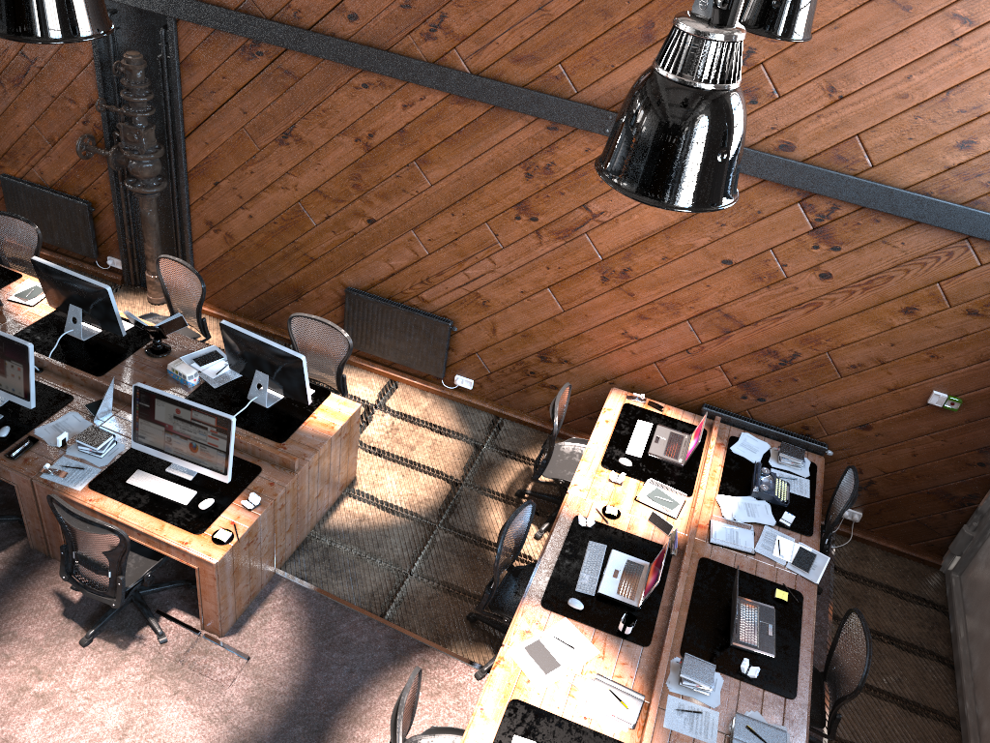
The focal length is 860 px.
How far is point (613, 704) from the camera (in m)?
4.631
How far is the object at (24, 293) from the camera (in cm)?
686.3
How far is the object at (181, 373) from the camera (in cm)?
630.8
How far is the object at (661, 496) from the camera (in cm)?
602.1
